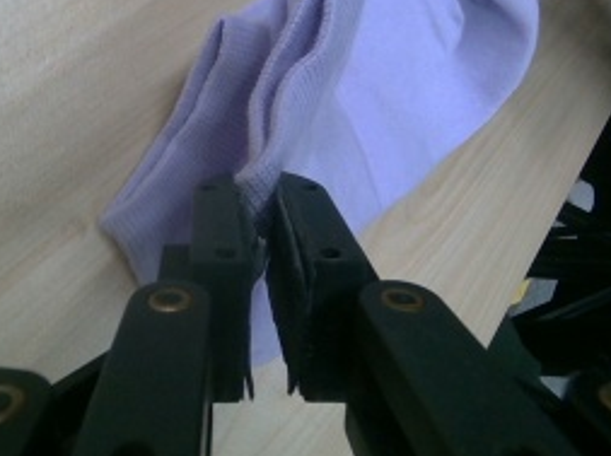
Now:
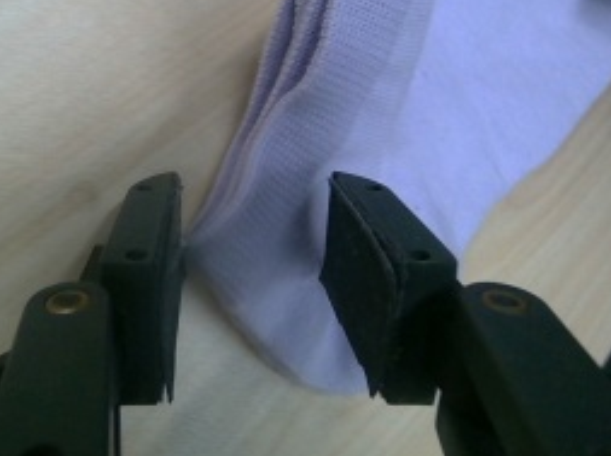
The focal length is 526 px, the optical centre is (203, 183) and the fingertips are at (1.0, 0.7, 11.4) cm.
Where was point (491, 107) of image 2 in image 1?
[370, 141]
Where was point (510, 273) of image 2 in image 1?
[414, 275]
